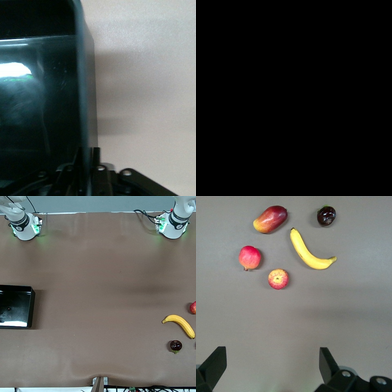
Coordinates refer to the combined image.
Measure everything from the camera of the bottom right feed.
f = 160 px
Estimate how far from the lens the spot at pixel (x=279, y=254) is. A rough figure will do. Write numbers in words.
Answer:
five hundred eighty-nine millimetres
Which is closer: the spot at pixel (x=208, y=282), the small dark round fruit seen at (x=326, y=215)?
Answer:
the small dark round fruit seen at (x=326, y=215)
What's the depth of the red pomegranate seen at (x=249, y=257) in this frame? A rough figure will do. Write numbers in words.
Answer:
five hundred twenty-one millimetres
